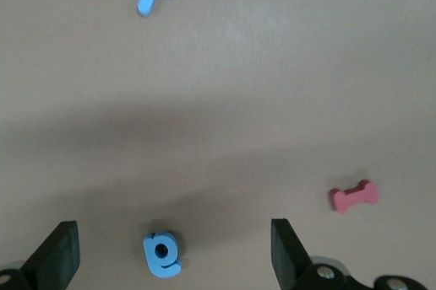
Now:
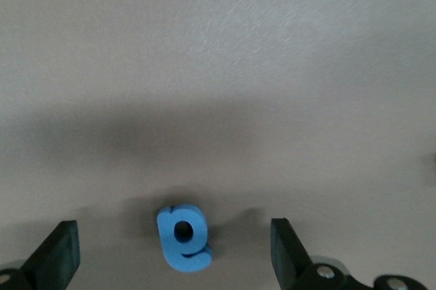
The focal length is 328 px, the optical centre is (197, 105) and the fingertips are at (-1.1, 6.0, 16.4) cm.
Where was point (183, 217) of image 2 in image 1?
[161, 241]
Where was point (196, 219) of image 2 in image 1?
[169, 242]
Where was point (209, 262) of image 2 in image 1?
[179, 270]
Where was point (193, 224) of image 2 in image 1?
[168, 245]
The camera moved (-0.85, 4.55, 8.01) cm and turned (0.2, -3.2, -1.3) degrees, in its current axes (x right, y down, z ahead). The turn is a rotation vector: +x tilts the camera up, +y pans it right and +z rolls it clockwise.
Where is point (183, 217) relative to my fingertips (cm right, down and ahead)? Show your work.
In image 1: (161, 241)
Lens distortion: small
With the camera's turn undone = (161, 241) rotated by (-0.2, 3.2, 1.3) degrees = (176, 241)
Shift in y = 241 - 217 = 24 px
Pixels from centre = 241 - 105 = 136 px
Depth = (focal length × move down - pixels from centre × move ahead) / shift = (328 × 4.55 - 136 × 8.01) / 24 = (1492.4 - 1089.36) / 24 = 403.04 / 24 = 16.8 cm
Right of the camera = (x - centre x) × depth / focal length = (183 - 197) × 16.8 / 328 = -0.7 cm
Down from the camera = (y - centre y) × depth / focal length = (217 - 105) × 16.8 / 328 = 5.7 cm
Offset = (right, down, depth) - fingertips = (-0.7, 5.7, 16.8) - (-1.1, 6.0, 16.4) = (0.4, -0.3, 0.4) cm
Is that point where the fingertips would close? yes
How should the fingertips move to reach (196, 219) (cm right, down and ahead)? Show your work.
In image 1: (169, 242)
Lens distortion: small
With the camera's turn undone = (169, 242) rotated by (-0.2, 3.2, 1.3) degrees = (184, 242)
Shift in y = 242 - 219 = 23 px
Pixels from centre = 242 - 105 = 137 px
Depth = (focal length × move down - pixels from centre × move ahead) / shift = (328 × 4.55 - 137 × 8.01) / 23 = (1492.4 - 1097.37) / 23 = 395.03 / 23 = 17.2 cm
Right of the camera = (x - centre x) × depth / focal length = (196 - 197) × 17.2 / 328 = -0.1 cm
Down from the camera = (y - centre y) × depth / focal length = (219 - 105) × 17.2 / 328 = 6.0 cm
Offset = (right, down, depth) - fingertips = (-0.1, 6.0, 17.2) - (-1.1, 6.0, 16.4) = (1.0, 0.0, 0.8) cm
Is that point where the fingertips would close? maybe
